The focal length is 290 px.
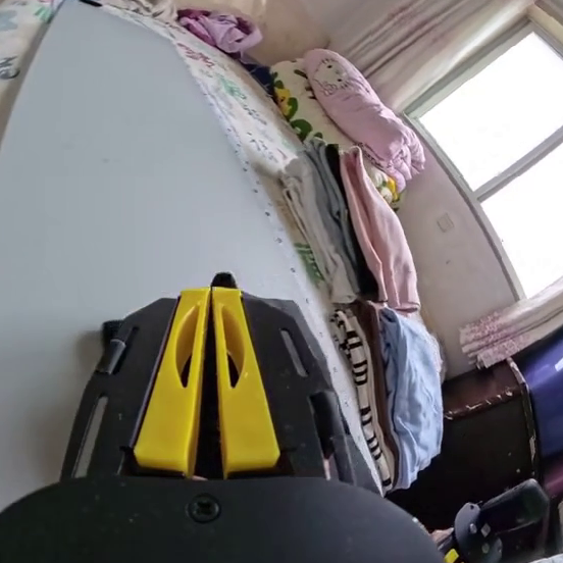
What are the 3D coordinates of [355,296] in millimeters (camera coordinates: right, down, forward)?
(163, 32, 625)

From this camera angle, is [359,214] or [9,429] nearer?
[9,429]

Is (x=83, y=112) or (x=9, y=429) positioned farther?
(x=83, y=112)

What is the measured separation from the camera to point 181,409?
68 millimetres

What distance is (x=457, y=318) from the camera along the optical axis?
5.175 feet

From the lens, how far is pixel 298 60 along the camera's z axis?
139.5 cm

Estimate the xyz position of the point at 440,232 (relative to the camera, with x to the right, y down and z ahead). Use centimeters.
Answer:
(98.2, -29.2, 163.5)

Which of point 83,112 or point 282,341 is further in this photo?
point 83,112

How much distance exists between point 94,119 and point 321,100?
4.355 ft

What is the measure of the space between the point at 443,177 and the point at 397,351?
1481 mm

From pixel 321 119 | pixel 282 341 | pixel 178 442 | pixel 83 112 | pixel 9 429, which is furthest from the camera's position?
pixel 321 119

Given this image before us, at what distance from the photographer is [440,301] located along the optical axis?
164.4cm

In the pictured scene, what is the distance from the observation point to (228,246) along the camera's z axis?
41.7 centimetres

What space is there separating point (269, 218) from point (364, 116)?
98.7 cm

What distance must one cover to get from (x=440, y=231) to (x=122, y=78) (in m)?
1.761

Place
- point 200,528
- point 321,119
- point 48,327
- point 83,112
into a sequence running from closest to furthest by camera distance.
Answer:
point 200,528, point 48,327, point 83,112, point 321,119

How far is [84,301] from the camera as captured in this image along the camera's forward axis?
208 mm

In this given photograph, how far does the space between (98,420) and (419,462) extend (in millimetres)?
690

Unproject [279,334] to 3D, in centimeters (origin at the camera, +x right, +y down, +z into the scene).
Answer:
(0.0, 1.8, 9.7)

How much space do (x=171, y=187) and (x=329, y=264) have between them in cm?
39.1

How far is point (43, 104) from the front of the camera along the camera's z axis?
255mm

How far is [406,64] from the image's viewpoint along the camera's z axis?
4.955 feet

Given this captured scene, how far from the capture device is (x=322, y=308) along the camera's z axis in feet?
1.867
